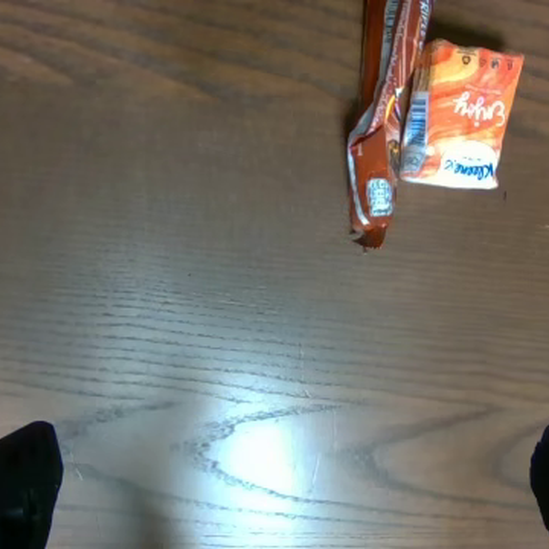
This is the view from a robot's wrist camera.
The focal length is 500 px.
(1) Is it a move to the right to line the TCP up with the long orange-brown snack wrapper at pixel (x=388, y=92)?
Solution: yes
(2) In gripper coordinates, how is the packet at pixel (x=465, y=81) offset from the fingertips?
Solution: 8.9 centimetres to the right, then 5.0 centimetres up, then 20.4 centimetres forward.
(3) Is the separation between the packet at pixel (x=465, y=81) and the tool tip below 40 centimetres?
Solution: yes
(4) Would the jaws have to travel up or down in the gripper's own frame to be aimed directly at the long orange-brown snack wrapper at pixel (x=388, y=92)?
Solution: Up.
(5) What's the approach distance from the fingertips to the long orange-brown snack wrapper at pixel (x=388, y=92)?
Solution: 19.4 centimetres.
